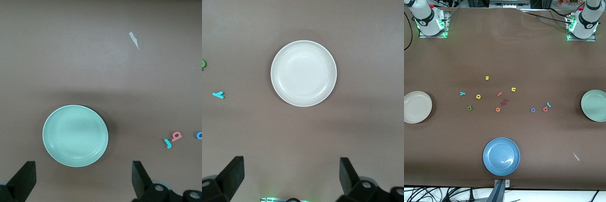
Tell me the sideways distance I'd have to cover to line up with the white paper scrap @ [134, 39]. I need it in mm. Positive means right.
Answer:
121
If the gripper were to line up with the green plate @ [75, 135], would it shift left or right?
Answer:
left
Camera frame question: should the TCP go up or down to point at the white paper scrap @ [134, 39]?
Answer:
up
